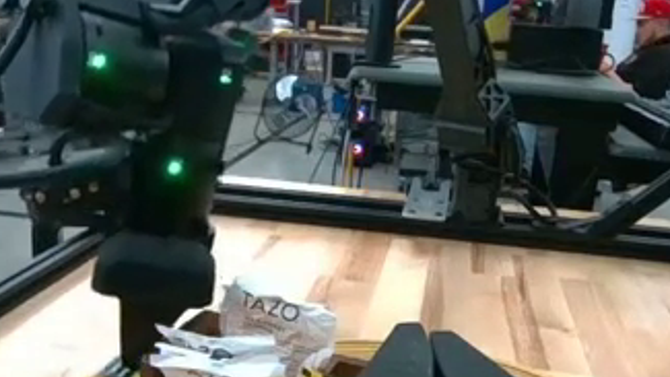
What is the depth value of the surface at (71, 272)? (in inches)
29.6 in.
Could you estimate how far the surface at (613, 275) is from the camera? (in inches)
32.9 in.
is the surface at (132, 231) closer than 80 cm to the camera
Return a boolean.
True
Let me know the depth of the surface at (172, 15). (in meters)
0.382 m.
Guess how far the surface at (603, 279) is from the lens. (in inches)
32.5 in.
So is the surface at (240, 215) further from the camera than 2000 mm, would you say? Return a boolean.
False
